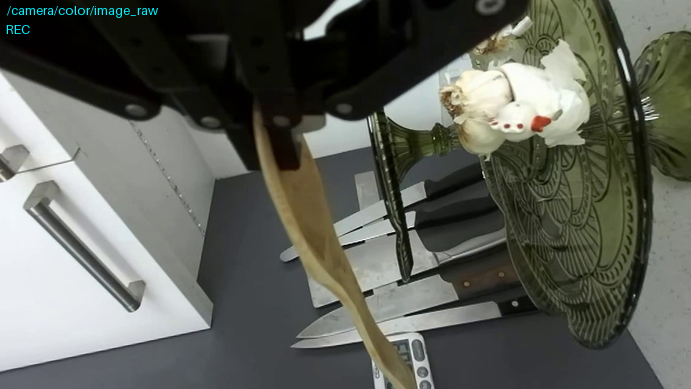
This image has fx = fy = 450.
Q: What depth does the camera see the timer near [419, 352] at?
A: 489 mm.
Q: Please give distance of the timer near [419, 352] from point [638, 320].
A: 231 mm.
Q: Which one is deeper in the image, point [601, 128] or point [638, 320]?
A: Point [638, 320].
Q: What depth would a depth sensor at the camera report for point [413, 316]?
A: 542 mm.
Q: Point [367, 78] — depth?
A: 106 mm.
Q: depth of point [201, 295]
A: 603 mm.
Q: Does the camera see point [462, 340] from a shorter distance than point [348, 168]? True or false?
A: True.
